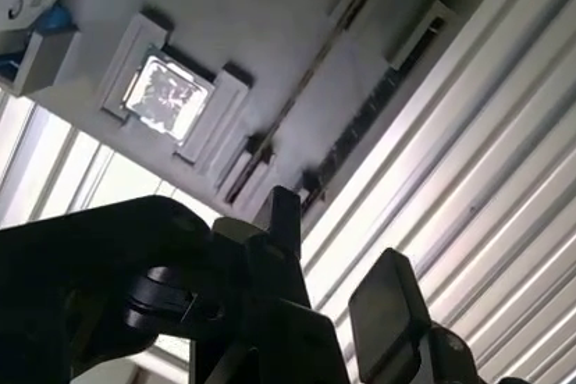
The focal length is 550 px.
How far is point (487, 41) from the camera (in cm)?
28.1
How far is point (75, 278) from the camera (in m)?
0.084
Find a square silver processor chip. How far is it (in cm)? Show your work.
Position in the image: (167, 96)
Opposite edges: (136, 79), (197, 115)
Size in the image = sqrt((197 - 136)^2 + (115 - 79)^2) = 71 px
Actual size ≈ 3.4 cm
Depth = focal length * actual size / size in the image = 550 * 3.4 / 71 = 26.3 cm
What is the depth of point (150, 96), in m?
0.278
